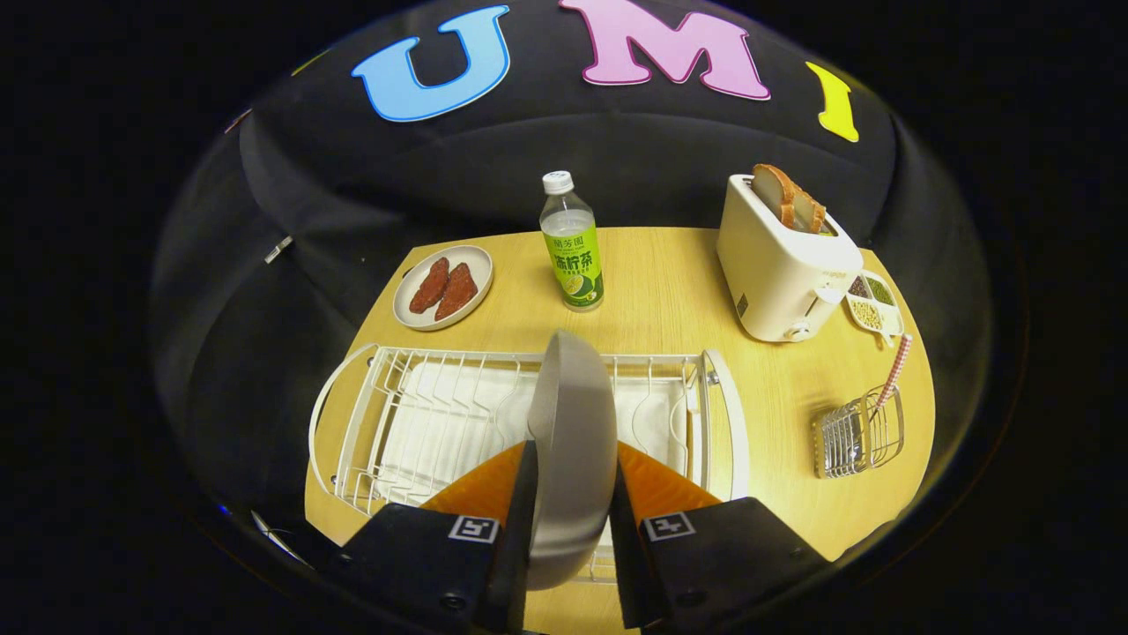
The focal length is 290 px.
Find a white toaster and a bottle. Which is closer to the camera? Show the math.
White toaster: pixel (784, 265), depth: about 22.2 cm
Bottle: pixel (571, 242), depth: about 29.8 cm
Comparison: 22.2 < 29.8
Answer: white toaster
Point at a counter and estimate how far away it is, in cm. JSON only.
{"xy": [670, 282], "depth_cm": 40.5}
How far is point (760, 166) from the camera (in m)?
0.24
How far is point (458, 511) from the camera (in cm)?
7.2
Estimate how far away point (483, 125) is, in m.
0.37
